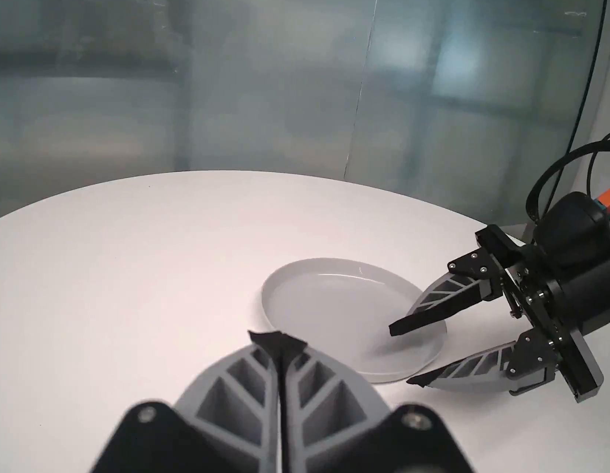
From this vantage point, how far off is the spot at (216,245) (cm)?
It's about 46.6 cm away.
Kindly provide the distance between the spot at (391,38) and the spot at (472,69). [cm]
Roughly 36.3 cm in a straight line.
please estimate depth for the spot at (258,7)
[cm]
The spot at (258,7) sits about 77.1 cm away.
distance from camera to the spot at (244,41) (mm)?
Its depth is about 791 mm.
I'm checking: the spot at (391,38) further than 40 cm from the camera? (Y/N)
Y
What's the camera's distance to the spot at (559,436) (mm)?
Its depth is about 261 mm.
